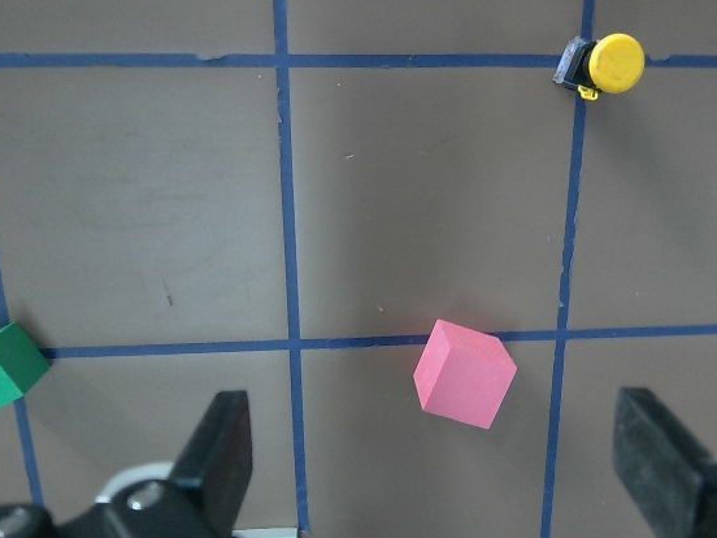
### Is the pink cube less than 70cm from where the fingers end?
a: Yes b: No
a

